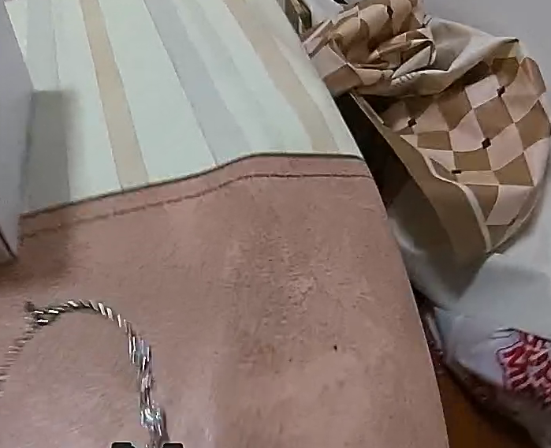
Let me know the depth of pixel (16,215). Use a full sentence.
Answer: The distance between the lens and pixel (16,215) is 17.1 centimeters.
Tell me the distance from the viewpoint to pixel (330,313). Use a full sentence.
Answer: The depth of pixel (330,313) is 16.1 centimeters.
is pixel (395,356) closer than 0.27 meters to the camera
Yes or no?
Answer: yes
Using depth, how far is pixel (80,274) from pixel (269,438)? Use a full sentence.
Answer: From pixel (80,274) to pixel (269,438) it is 8.7 centimeters.
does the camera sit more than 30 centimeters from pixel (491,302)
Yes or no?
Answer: yes
